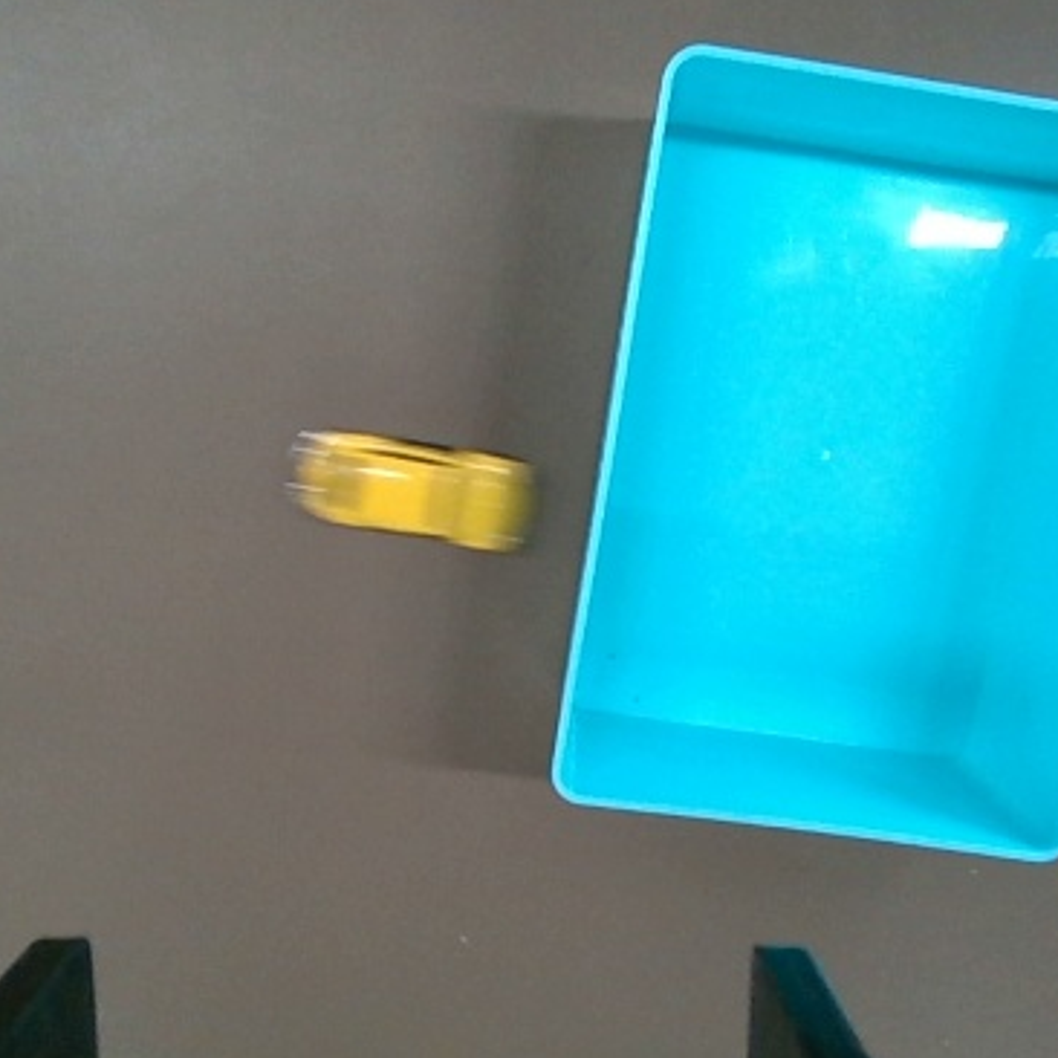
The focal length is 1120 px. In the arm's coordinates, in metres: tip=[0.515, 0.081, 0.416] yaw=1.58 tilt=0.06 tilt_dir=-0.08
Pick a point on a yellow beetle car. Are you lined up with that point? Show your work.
Yellow beetle car: pixel (414, 489)
Where the gripper would land: (481, 544)
Gap right in the picture ≈ -0.032 m
Gap up in the picture ≈ 0.028 m
Picture right, in the arm's axes = (cos(yaw), sin(yaw)) = (cos(1.58), sin(1.58)) = (-0.009, 1.000)
Picture up, in the arm's axes = (-sin(yaw), cos(yaw)) = (-1.000, -0.009)
Move = gap right × picture right + gap up × picture up = -0.032 × (-0.009, 1.000) + 0.028 × (-1.000, -0.009) = (-0.028, -0.032) m
New position = tip + move = (0.515, 0.081) + (-0.028, -0.032) = (0.487, 0.049) m
Length of the move = √((-0.028)² + (-0.032)²) = 0.043 m
Lined up (within 0.02 m)? 0.043 ≥ 0.02, so no
